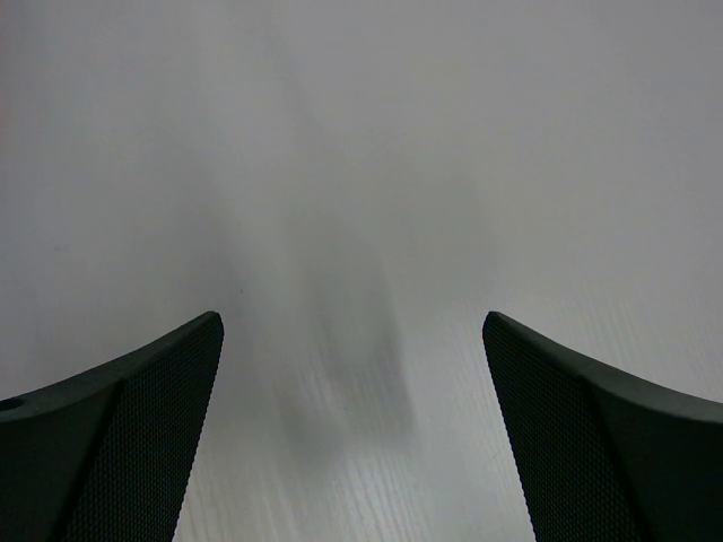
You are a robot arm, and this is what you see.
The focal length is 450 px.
real distance the spot at (261,96) to the spot at (261,33) - 4.0 cm
camera-to-spot at (244,300) distance - 21.3 cm
nearer to lens (the spot at (261,96) / the spot at (271,484)) - the spot at (271,484)
the spot at (271,381) vs the spot at (261,33) farther - the spot at (261,33)
